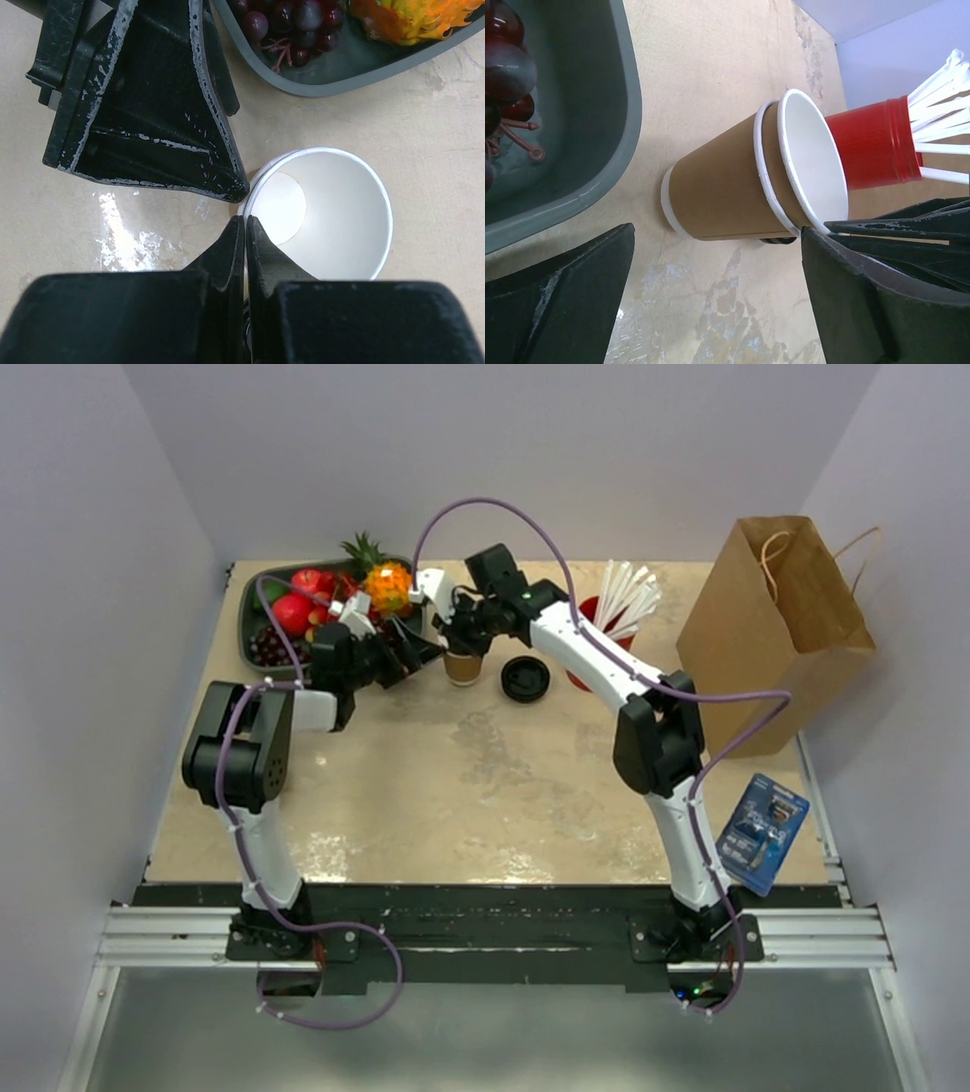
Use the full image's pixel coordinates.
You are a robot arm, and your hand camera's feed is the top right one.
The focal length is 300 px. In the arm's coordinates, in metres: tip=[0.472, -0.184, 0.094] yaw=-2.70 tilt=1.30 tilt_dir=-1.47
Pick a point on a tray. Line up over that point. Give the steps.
Tray: at (625, 106)
Spot straight below the gripper: (625, 243)
Gap right in the image ≈ -0.047 m
Gap up in the image ≈ 0.054 m
Image right, in the arm's axes = (cos(yaw), sin(yaw)) = (cos(-2.70), sin(-2.70)) = (-0.904, -0.427)
Image up, in the arm's axes = (-sin(yaw), cos(yaw)) = (0.427, -0.904)
Move = gap right × image right + gap up × image up = -0.047 × (-0.904, -0.427) + 0.054 × (0.427, -0.904) = (0.066, -0.029) m
Target = tip + move = (0.472, -0.184) + (0.066, -0.029) = (0.538, -0.213) m
Distance to move = √(0.066² + (-0.029)²) = 0.072 m
Lined up before the move (within 0.02 m)? 0.072 ≥ 0.02, so no
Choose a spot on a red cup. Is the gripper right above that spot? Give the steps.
Red cup: at (872, 144)
Spot straight below the gripper: (625, 243)
Gap right in the image ≈ 0.228 m
Gap up in the image ≈ 0.121 m
Image right, in the arm's axes = (cos(yaw), sin(yaw)) = (cos(-2.70), sin(-2.70)) = (-0.904, -0.427)
Image up, in the arm's axes = (-sin(yaw), cos(yaw)) = (0.427, -0.904)
Move = gap right × image right + gap up × image up = 0.228 × (-0.904, -0.427) + 0.121 × (0.427, -0.904) = (-0.154, -0.207) m
Target = tip + move = (0.472, -0.184) + (-0.154, -0.207) = (0.318, -0.391) m
Distance to move = √((-0.154)² + (-0.207)²) = 0.258 m
Lined up (within 0.02 m)? 0.258 ≥ 0.02, so no
